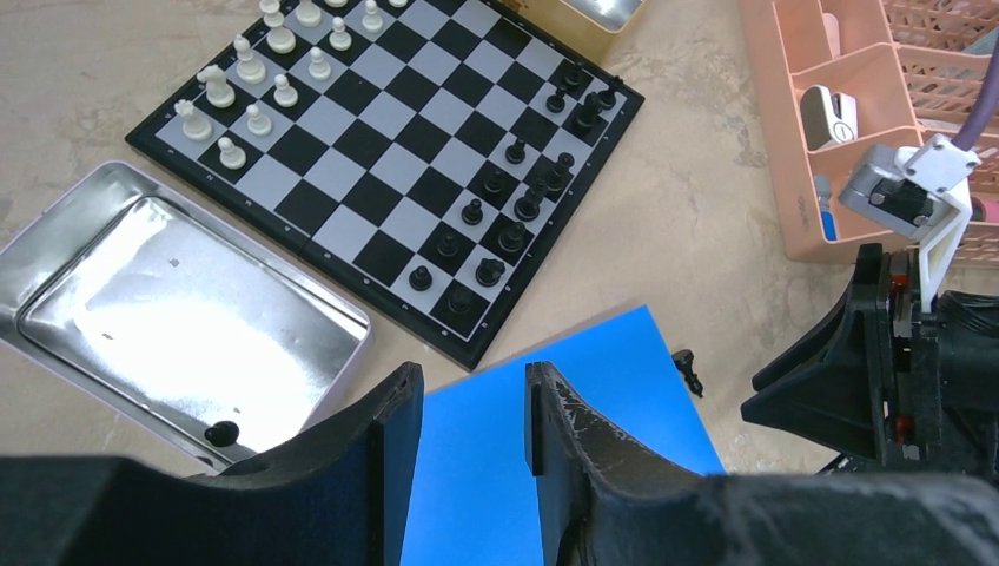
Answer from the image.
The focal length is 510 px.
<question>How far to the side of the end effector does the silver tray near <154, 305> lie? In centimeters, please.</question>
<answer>From here, 21.9 cm left.</answer>
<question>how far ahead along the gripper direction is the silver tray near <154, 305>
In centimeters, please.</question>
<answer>The silver tray near <154, 305> is 12.8 cm ahead.</answer>
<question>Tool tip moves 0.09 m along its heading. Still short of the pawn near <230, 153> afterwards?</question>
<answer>Yep</answer>
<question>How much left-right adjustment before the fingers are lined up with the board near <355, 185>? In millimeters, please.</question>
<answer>My estimate is 100 mm left.</answer>
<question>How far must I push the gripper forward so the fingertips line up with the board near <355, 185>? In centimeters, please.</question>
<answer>Estimated 21.5 cm.</answer>
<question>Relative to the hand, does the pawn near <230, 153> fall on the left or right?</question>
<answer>Pretty sure it's left.</answer>
